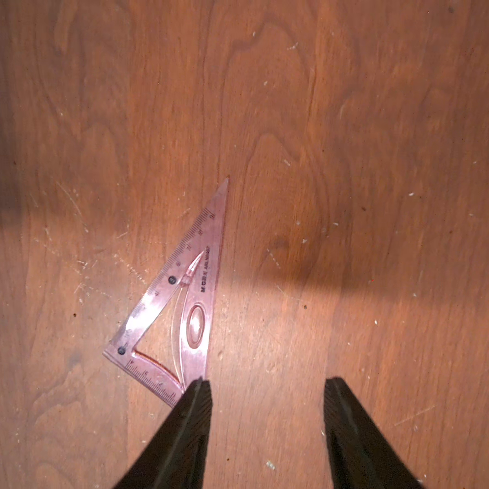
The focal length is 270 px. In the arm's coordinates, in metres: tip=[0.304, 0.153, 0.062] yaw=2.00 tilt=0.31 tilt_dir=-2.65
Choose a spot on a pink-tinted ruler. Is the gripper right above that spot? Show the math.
Pink-tinted ruler: pixel (191, 267)
Spot straight below the gripper: (276, 326)
Gap right in the picture ≈ -0.044 m
Gap up in the picture ≈ 0.030 m
Picture right, in the arm's axes = (cos(yaw), sin(yaw)) = (cos(2.00), sin(2.00)) = (-0.416, 0.909)
Picture up, in the arm's axes = (-sin(yaw), cos(yaw)) = (-0.909, -0.416)
Move = gap right × picture right + gap up × picture up = -0.044 × (-0.416, 0.909) + 0.030 × (-0.909, -0.416) = (-0.009, -0.052) m
Target = tip + move = (0.304, 0.153) + (-0.009, -0.052) = (0.295, 0.101) m
Length of the move = √((-0.009)² + (-0.052)²) = 0.053 m
Lined up (within 0.02 m)? 0.053 ≥ 0.02, so no
